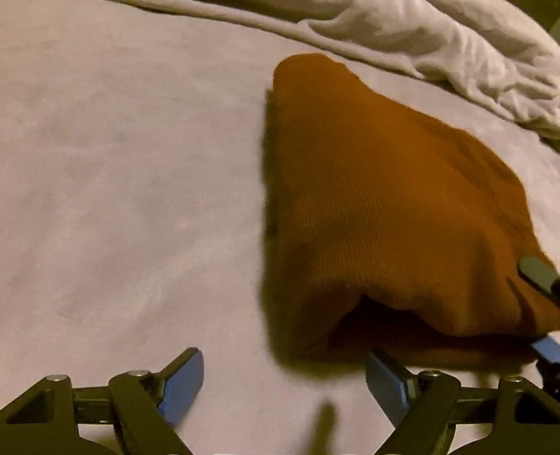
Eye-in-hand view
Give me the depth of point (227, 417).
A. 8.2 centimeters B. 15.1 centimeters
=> B
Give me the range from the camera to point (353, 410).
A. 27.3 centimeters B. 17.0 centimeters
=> B
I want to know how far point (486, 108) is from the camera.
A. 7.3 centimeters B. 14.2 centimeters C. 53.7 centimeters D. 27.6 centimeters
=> C
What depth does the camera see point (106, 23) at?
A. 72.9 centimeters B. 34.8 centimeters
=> B
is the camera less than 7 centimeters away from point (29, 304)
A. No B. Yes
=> A
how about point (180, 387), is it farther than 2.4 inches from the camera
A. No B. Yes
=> B
